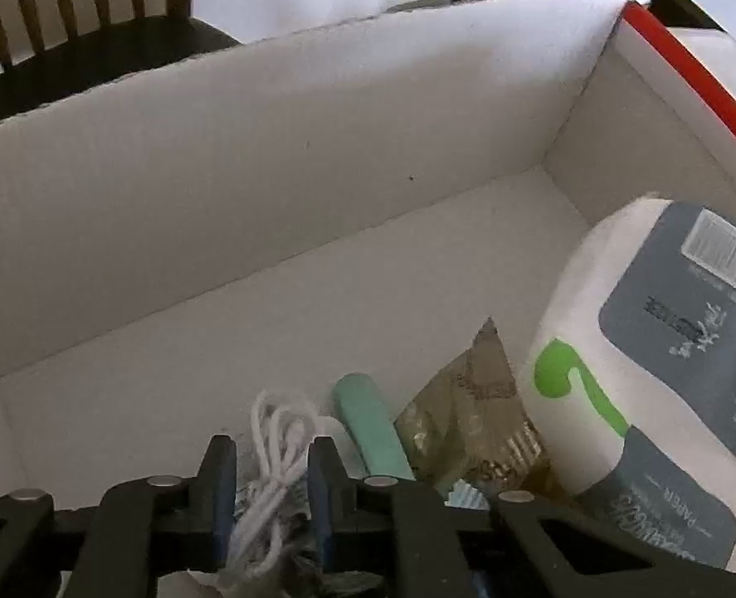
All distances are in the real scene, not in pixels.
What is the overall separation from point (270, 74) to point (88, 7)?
0.771 meters

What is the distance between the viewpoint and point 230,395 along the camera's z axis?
0.213 metres

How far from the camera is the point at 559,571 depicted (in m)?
0.070

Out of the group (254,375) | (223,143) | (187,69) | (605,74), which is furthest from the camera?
(605,74)

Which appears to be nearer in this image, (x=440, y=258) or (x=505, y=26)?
(x=505, y=26)

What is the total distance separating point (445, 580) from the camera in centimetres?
7.0

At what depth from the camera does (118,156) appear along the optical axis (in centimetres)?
14.8

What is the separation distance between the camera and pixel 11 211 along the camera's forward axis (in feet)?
0.456

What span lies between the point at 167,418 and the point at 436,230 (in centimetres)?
13.7

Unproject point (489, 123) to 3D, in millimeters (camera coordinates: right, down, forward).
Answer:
(50, -69, 238)

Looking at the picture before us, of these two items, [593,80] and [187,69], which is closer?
[187,69]

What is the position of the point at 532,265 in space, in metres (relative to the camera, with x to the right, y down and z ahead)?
(0.074, -0.015, 0.271)

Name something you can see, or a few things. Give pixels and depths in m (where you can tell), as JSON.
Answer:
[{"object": "box", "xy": [196, 149], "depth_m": 0.163}, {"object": "cable", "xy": [275, 481]}]

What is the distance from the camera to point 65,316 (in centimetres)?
18.7

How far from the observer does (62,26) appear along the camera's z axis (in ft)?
2.410

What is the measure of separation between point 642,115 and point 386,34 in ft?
0.434

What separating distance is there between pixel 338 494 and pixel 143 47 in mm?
831

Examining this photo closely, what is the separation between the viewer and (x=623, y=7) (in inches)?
8.57
